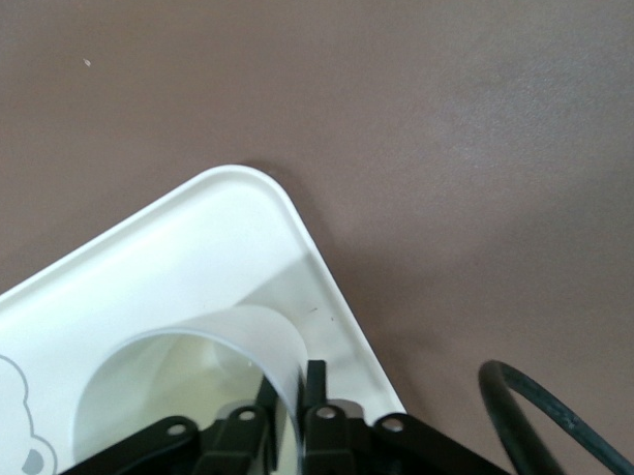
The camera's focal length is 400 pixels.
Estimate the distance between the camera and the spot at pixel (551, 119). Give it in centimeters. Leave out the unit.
18.7
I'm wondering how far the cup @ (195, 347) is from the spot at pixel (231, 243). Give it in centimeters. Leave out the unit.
5.4
